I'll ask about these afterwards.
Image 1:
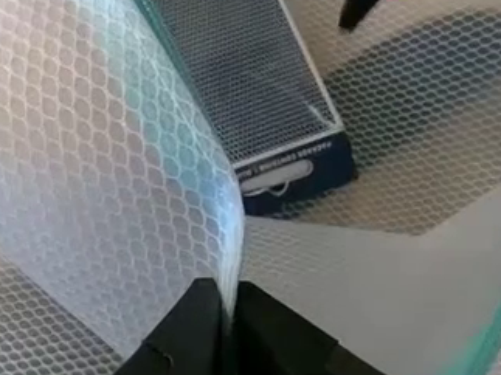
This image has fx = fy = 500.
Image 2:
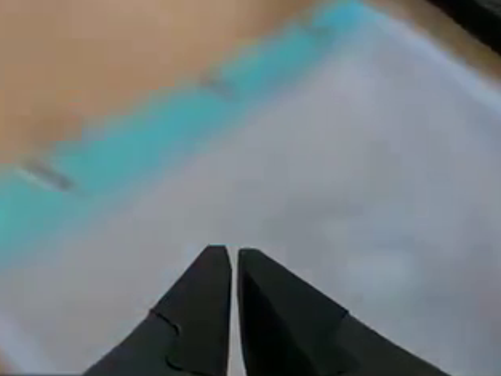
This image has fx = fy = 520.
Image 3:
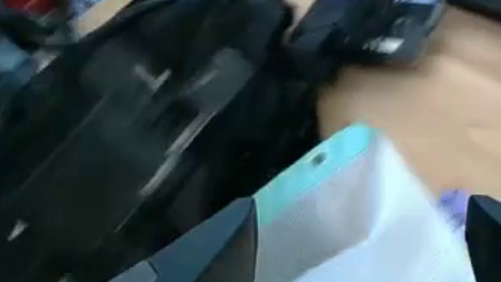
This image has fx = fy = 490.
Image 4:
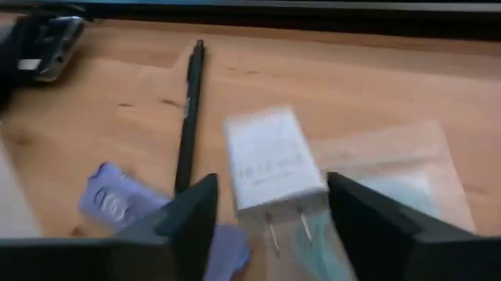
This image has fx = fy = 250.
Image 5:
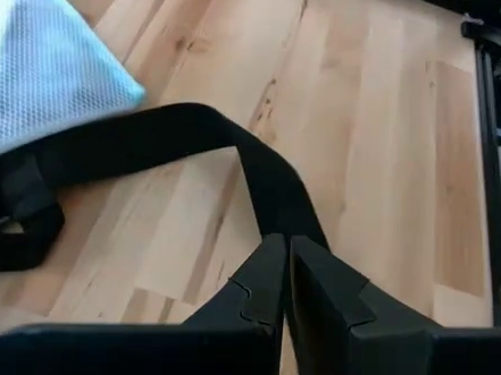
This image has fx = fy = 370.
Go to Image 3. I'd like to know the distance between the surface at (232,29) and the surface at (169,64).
Looks like 3 inches.
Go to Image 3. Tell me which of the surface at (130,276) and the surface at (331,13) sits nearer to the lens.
The surface at (130,276) is closer to the camera.
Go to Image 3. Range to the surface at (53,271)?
That's 9 inches.
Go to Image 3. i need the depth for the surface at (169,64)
The depth is 19 inches.
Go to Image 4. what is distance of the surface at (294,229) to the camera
Maybe 6 inches.
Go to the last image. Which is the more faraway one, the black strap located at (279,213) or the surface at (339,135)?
That would be the surface at (339,135).
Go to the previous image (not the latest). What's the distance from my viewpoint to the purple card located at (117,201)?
Maybe 7 inches.
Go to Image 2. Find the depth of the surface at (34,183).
8 inches from the camera.
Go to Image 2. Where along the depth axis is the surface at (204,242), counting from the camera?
It's about 9 inches away.
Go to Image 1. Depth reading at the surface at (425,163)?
It's roughly 9 inches from the lens.
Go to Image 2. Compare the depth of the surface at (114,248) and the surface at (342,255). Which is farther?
The surface at (342,255).
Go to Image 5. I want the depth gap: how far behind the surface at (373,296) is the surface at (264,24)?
13 inches behind.
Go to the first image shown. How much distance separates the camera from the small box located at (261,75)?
Looks like 9 inches.
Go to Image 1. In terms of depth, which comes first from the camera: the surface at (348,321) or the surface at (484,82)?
The surface at (348,321), I think.
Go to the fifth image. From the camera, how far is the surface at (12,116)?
The surface at (12,116) sits about 10 inches away.
